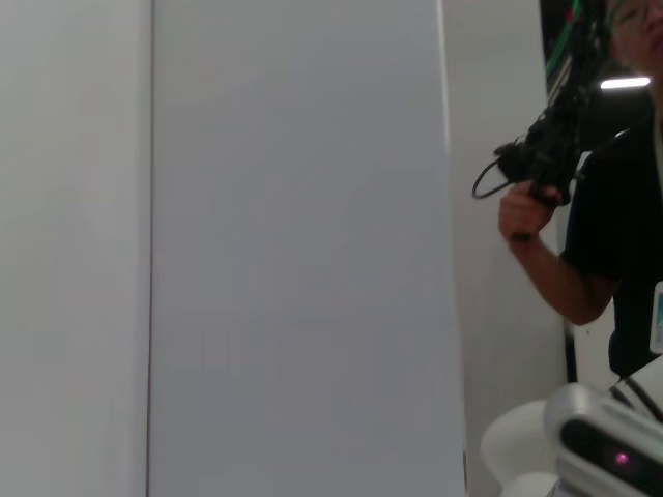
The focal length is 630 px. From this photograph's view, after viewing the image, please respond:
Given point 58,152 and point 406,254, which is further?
point 406,254

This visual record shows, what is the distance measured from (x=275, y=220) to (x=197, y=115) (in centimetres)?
16.3

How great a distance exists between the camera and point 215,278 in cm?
76.5

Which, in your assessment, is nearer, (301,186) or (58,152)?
(58,152)

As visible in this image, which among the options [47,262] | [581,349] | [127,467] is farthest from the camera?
[581,349]

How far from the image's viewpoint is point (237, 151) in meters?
0.769

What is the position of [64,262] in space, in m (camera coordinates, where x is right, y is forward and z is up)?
(-0.255, 0.624, -0.011)

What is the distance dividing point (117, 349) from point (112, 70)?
317mm

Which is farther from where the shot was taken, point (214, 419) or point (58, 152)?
point (214, 419)

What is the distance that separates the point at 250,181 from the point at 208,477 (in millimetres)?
357

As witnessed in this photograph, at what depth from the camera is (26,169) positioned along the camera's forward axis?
0.576 m

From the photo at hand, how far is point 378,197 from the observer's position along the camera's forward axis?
743 millimetres

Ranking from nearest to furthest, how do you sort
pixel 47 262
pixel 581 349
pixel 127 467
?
1. pixel 47 262
2. pixel 127 467
3. pixel 581 349

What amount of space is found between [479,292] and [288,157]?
915 millimetres

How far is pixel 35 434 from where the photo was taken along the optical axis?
1.857 feet

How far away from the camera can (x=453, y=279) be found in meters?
0.728

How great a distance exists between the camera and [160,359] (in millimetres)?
767

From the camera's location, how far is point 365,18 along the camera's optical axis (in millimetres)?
756

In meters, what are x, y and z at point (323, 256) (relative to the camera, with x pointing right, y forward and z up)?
(-0.001, 0.748, -0.006)

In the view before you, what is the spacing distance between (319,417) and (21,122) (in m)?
0.442

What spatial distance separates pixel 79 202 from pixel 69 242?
0.046 metres

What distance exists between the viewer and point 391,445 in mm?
728

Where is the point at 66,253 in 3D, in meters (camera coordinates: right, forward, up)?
(-0.254, 0.627, -0.002)
